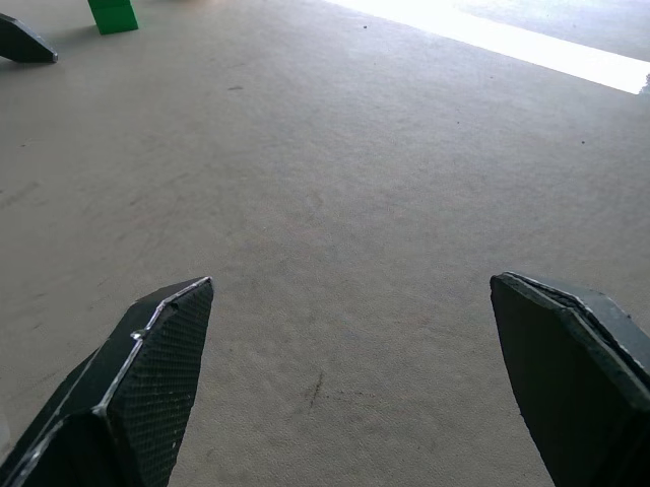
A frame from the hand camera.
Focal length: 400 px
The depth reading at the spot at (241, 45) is 31.5 centimeters.
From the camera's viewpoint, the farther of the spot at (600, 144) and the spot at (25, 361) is the spot at (600, 144).
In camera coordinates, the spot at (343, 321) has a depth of 13.7 centimeters.
